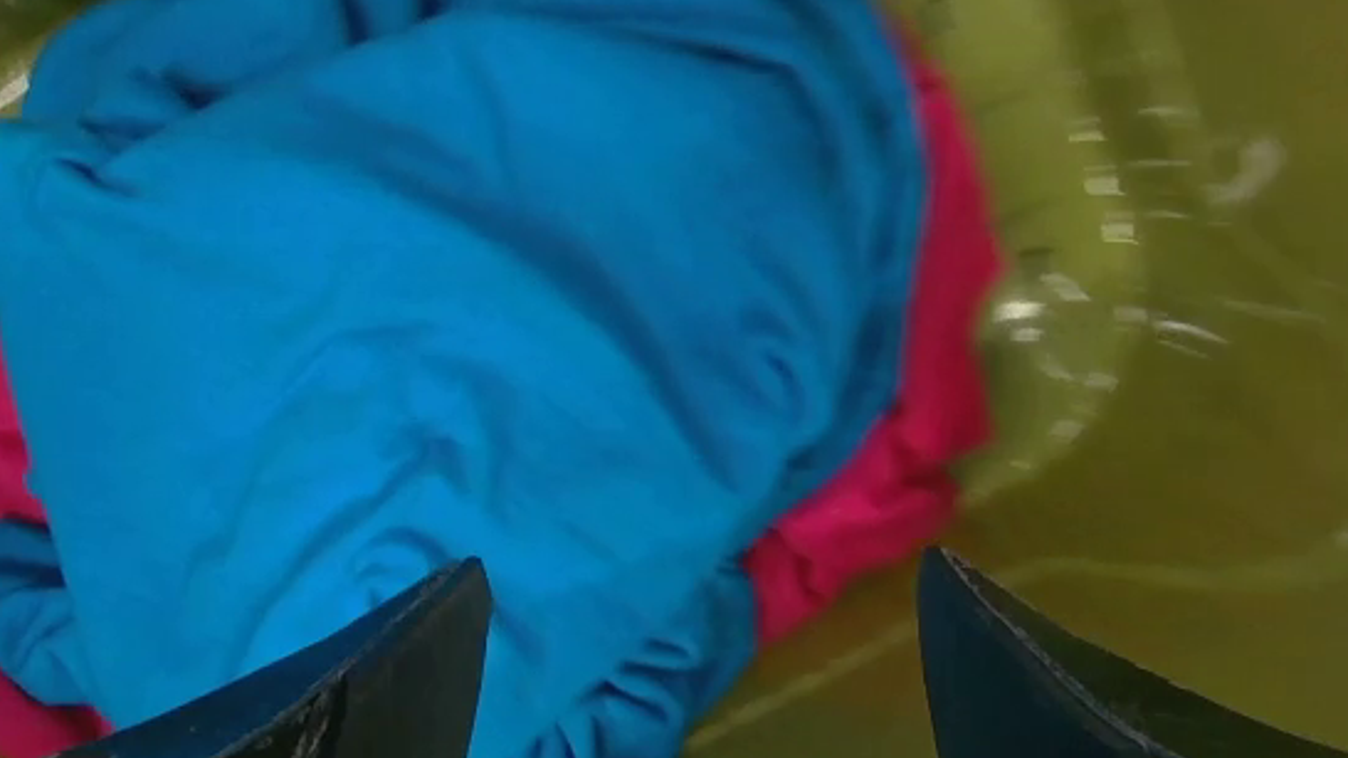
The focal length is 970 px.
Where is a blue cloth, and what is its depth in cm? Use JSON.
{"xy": [472, 213], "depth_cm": 19.7}
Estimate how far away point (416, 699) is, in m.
0.113
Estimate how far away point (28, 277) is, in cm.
19.9
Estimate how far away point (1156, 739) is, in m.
0.084
